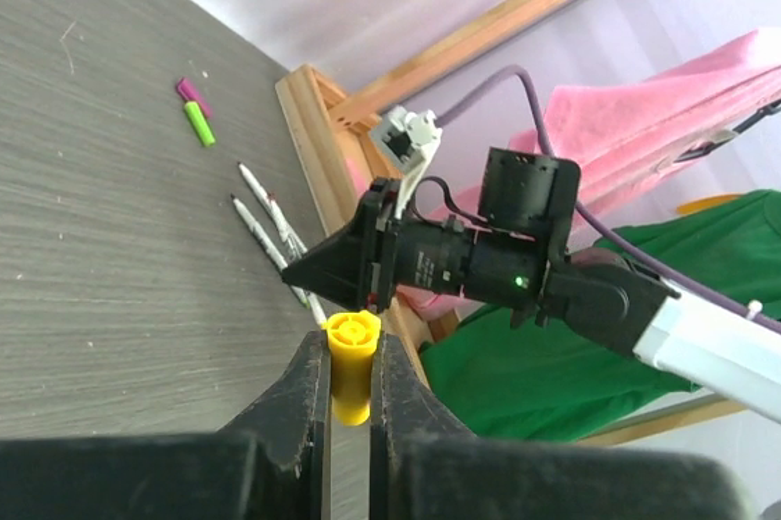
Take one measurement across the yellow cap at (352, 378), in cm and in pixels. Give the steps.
Physical size ≈ 2.8 cm
Edge pixels: (352, 313), (352, 424)
Size in pixels = 424 - 313 = 111 px
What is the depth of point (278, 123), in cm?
66.8
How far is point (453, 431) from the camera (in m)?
0.082
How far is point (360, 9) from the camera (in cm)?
73.9
